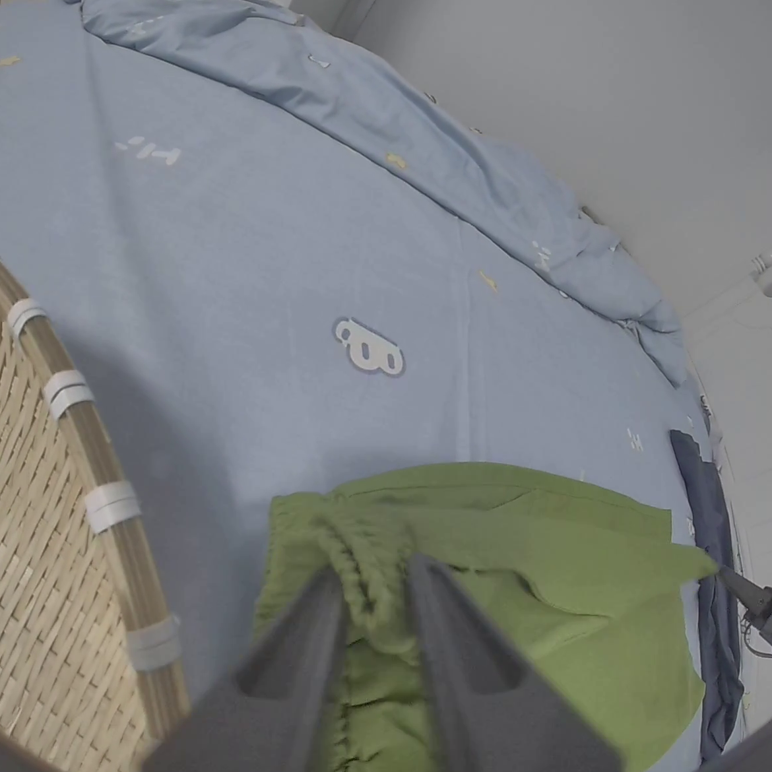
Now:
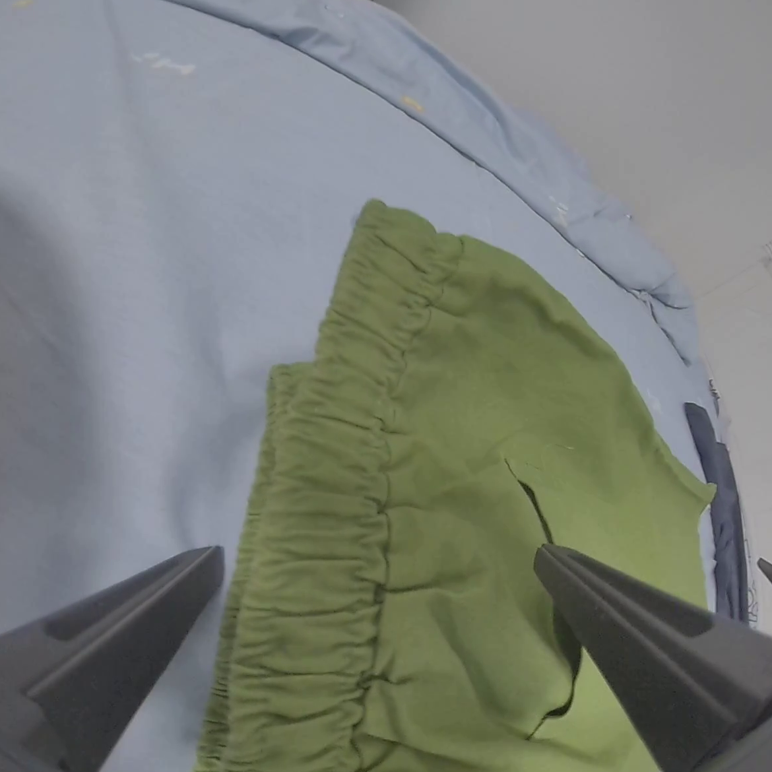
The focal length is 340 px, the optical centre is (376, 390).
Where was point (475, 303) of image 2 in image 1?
moved
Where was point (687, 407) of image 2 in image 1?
[673, 434]
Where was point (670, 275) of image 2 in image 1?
[657, 301]
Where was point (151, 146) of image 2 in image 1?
[144, 273]
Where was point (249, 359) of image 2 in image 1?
[251, 492]
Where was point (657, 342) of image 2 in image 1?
[643, 372]
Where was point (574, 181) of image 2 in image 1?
[558, 222]
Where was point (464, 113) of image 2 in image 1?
[447, 165]
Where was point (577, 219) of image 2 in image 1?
[560, 262]
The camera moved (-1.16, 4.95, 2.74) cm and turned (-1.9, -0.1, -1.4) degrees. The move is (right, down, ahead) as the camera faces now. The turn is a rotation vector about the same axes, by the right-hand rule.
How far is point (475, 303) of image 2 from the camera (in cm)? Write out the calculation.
Same point in image 1: it moved, so can't triangulate
Estimated depth ≈ 11.2 cm
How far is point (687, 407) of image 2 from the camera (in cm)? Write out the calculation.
Same point in image 1: (673, 434)
Lens distortion: too large to triangulate
Estimated depth ≈ 47.5 cm
